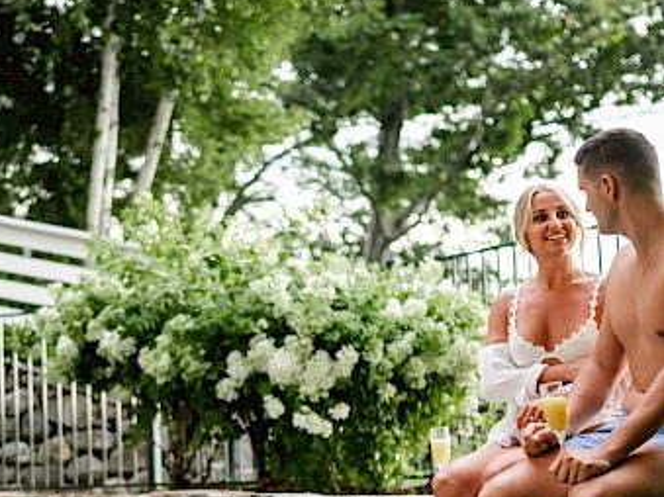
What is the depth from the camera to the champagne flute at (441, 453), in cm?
562.5
